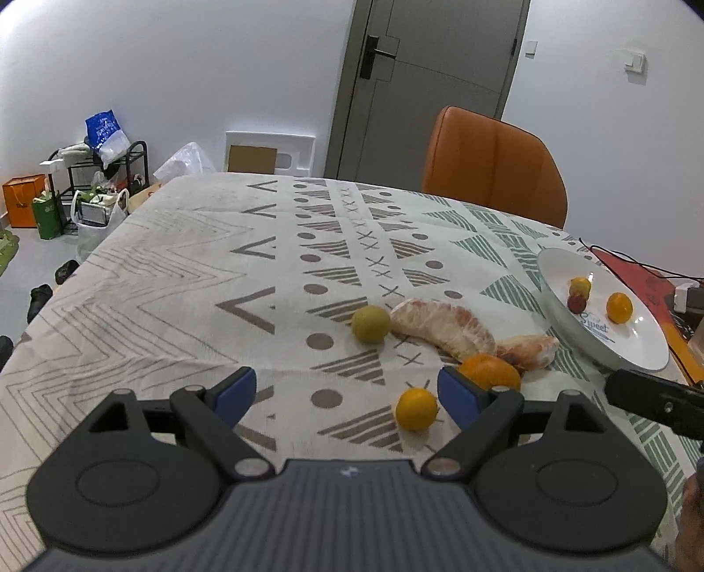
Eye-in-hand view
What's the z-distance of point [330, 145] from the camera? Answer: Approx. 153.2 cm
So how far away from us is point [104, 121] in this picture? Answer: Approx. 113.2 cm
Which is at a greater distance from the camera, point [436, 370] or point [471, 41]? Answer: Point [471, 41]
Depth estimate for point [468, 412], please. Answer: Approx. 10.8 cm
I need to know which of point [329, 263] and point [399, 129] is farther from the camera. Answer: Point [399, 129]
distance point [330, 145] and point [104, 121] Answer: Approx. 122.0 cm
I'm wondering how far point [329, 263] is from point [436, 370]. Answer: Approx. 13.4 cm
